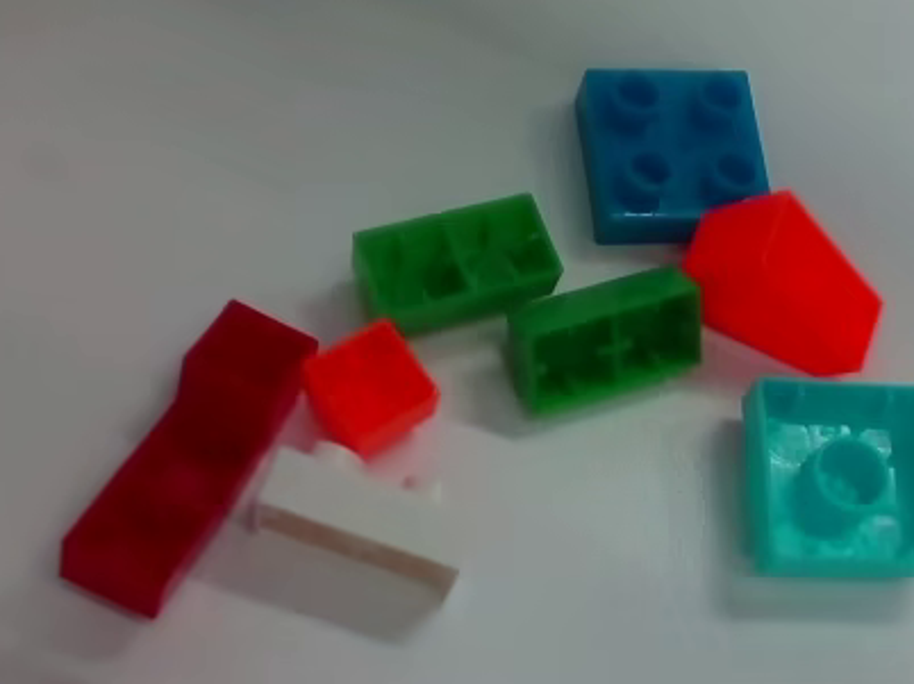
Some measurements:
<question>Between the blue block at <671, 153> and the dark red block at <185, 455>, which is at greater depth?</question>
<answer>the blue block</answer>
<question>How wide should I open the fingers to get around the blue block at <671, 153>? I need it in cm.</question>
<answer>3.3 cm</answer>
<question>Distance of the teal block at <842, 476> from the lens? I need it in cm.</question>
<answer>23.0 cm</answer>
